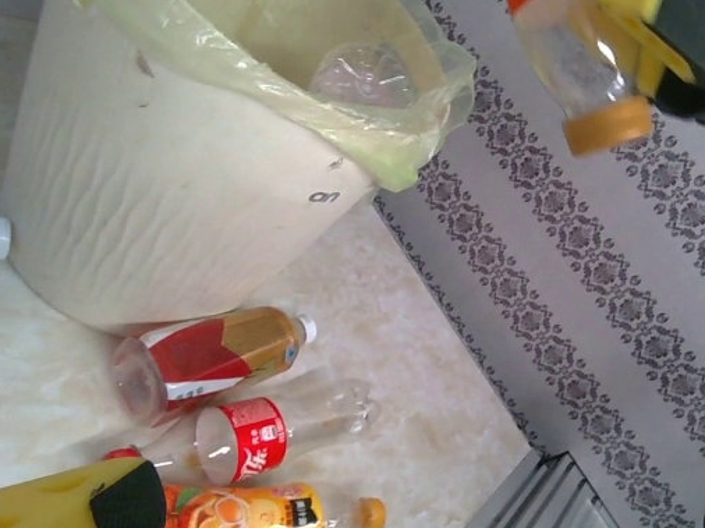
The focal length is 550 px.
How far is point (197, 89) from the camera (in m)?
0.276
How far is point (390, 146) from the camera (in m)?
0.331
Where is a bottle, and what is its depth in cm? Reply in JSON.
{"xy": [167, 369], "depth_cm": 40.1}
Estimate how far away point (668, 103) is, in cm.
28.6
